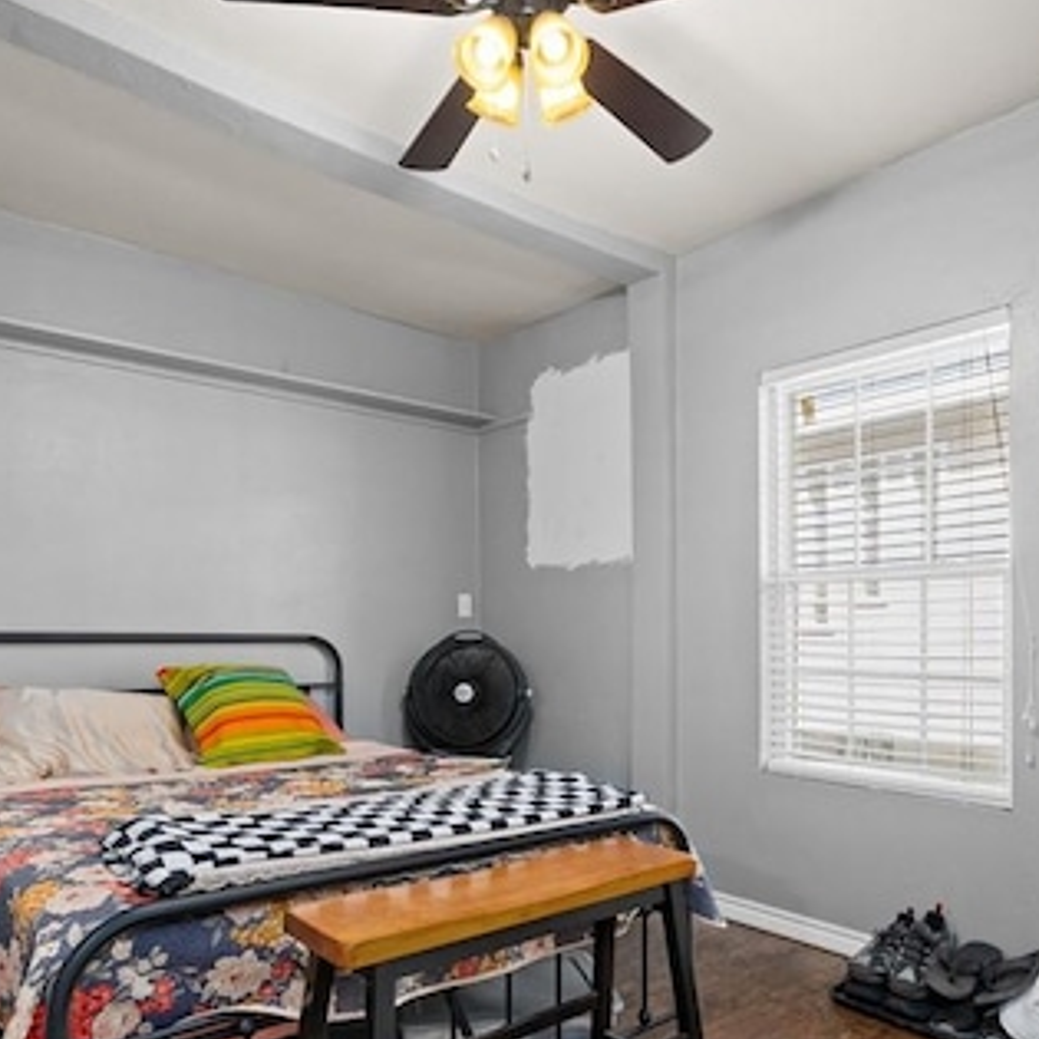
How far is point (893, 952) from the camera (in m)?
2.60
